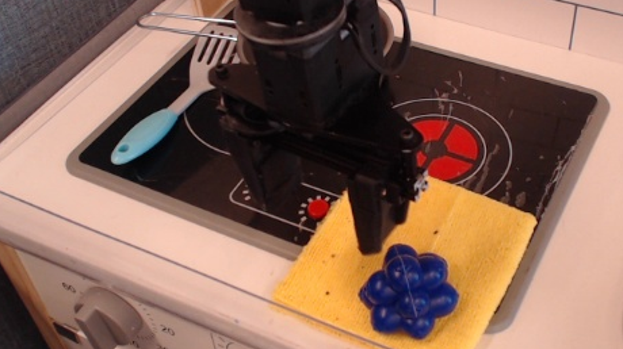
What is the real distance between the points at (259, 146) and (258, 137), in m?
0.005
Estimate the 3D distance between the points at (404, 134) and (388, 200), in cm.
3.0
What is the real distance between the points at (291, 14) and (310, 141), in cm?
7.0
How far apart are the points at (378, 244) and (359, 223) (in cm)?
1.3
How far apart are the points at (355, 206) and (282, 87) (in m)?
0.06
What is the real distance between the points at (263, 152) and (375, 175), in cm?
6.7
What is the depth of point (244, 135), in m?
0.34
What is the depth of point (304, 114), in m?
0.31
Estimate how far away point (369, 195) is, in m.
0.32
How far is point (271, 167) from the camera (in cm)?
36.7
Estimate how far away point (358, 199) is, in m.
0.33
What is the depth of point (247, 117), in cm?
34.6
